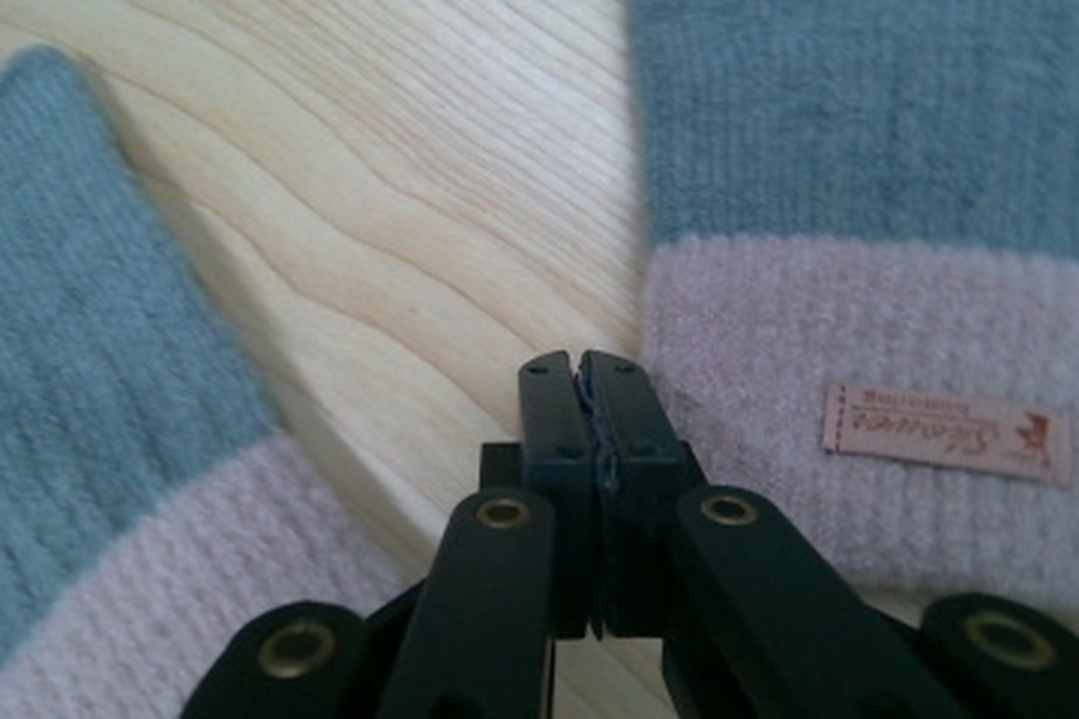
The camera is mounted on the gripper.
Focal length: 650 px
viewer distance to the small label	0.088 metres.
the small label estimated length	0.031 metres.
